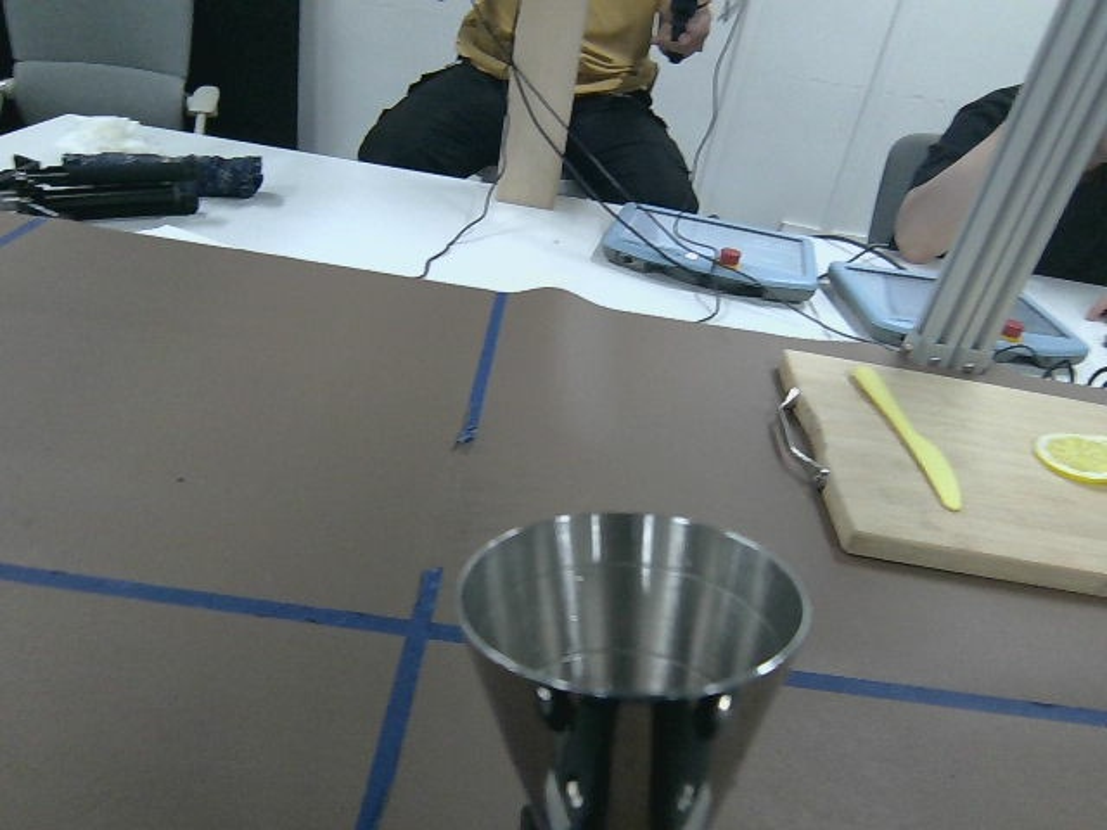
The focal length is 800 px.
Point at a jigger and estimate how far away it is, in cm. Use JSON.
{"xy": [635, 638], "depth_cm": 13.4}
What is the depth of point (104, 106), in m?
2.09
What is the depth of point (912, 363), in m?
0.70
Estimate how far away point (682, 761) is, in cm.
10.9
